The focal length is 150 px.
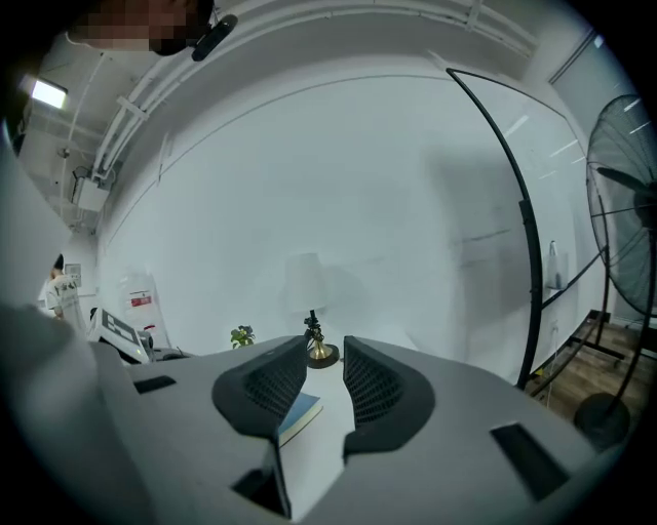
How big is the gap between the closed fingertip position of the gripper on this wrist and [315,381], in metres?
0.426

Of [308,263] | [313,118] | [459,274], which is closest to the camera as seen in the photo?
[308,263]

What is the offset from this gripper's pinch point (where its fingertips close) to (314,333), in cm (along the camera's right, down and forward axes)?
(-4.1, 21.3, 40.3)

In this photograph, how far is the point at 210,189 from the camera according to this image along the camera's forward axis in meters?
0.758

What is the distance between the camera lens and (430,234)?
564 mm

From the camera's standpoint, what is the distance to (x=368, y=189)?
24.11 inches

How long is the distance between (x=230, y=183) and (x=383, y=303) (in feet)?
3.238

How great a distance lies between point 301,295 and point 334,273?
205 millimetres

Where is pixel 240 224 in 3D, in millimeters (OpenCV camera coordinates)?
(-437, -171, 703)

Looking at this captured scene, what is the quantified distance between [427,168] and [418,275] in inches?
19.05

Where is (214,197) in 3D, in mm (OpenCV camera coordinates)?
(-667, -356, 748)

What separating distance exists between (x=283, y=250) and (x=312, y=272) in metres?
0.246

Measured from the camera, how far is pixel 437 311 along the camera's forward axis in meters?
0.547

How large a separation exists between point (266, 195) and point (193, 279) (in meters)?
0.669

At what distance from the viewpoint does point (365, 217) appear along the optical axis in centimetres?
60.9

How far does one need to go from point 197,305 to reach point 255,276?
481 millimetres

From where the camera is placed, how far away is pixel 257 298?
671 mm

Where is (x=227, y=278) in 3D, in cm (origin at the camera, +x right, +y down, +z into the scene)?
(-51.4, 10.3, 70.3)

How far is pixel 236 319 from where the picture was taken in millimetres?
686

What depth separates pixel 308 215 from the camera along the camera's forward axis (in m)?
0.648

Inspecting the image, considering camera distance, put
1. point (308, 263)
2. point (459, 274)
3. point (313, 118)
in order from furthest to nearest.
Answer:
point (313, 118)
point (459, 274)
point (308, 263)

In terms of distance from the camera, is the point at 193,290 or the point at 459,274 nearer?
the point at 459,274

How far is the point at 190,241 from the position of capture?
766 mm

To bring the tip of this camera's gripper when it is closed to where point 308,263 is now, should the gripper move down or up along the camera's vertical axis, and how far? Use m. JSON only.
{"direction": "up", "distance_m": 0.038}

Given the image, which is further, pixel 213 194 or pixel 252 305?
pixel 213 194

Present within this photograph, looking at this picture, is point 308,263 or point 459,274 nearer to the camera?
point 308,263

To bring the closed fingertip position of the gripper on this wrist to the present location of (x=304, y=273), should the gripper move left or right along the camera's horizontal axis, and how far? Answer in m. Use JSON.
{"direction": "left", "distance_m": 0.067}
